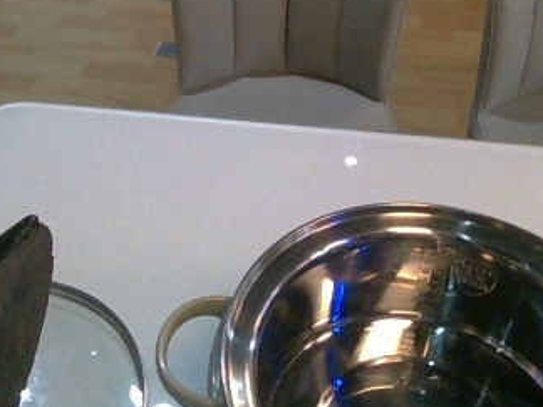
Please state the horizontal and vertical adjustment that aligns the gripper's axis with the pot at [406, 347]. 9.0 cm right, 30.0 cm down.
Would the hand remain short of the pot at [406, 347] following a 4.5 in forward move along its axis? Yes.
